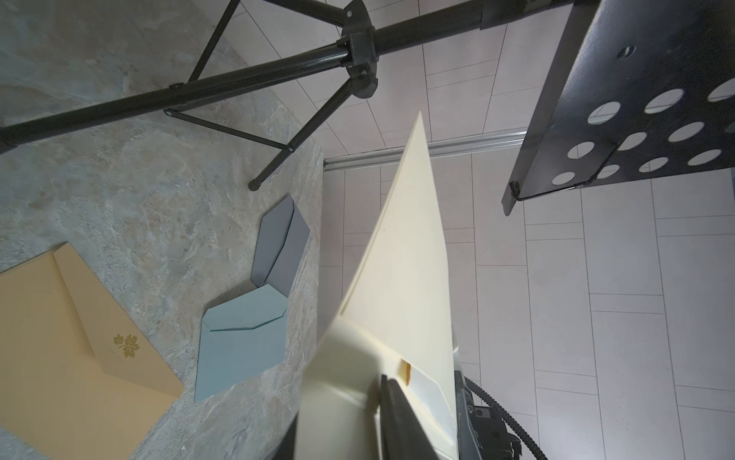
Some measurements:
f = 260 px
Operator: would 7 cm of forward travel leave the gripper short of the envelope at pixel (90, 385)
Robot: yes
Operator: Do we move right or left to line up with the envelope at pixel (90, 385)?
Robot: Measured against the claw, the envelope at pixel (90, 385) lies left.
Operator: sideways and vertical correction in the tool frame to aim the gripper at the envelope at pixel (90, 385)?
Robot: To line the gripper up with the envelope at pixel (90, 385) in its own frame, it should move 27.3 cm left and 15.2 cm down.
